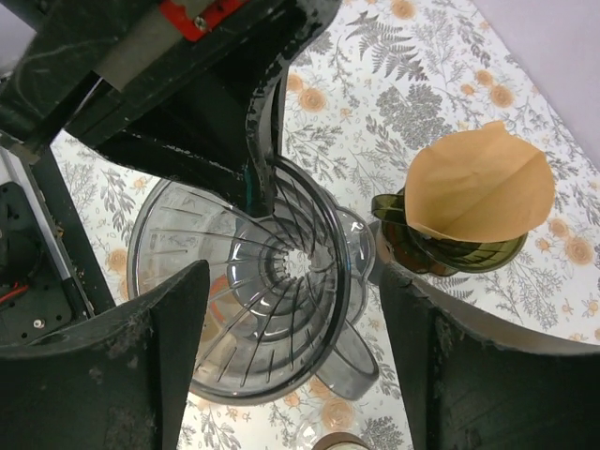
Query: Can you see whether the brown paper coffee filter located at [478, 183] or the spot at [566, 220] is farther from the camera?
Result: spot at [566, 220]
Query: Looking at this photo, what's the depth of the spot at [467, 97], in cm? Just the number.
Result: 57.2
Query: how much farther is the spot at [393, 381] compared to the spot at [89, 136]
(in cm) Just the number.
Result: 33.9
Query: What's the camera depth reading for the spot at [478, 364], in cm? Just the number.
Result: 7.0
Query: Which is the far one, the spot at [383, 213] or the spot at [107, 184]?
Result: spot at [107, 184]
